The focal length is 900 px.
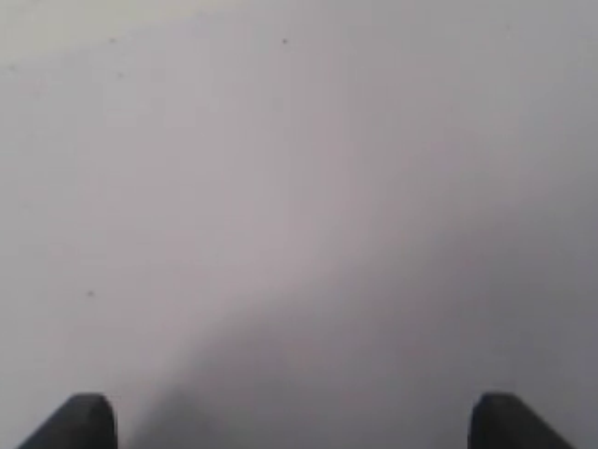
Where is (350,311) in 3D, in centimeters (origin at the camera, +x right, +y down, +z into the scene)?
(0.8, 1.3, 13.4)

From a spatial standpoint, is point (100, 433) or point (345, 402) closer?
point (100, 433)

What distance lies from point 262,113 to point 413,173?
0.083 feet

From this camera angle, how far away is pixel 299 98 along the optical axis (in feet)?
0.464

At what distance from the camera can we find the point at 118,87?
0.461 ft

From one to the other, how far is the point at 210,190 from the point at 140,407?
0.034 meters

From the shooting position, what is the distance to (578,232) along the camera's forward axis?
13.8 centimetres

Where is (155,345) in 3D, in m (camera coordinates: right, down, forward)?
(-0.021, 0.017, 0.131)

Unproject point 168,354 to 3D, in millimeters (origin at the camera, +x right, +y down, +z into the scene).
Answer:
(-19, 19, 131)

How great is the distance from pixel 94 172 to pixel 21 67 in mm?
21

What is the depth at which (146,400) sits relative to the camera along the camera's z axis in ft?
0.424

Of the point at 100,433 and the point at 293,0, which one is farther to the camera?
the point at 293,0

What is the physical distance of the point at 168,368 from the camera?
0.130 m

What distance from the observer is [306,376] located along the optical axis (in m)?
0.131

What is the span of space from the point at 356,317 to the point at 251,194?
24 millimetres

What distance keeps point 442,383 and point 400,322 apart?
0.41 inches

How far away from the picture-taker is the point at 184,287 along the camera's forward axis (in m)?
0.133

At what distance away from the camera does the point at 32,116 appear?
0.139 metres

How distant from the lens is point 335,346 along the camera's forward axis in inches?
5.21

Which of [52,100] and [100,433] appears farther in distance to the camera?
[52,100]

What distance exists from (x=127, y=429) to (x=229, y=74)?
0.184 ft
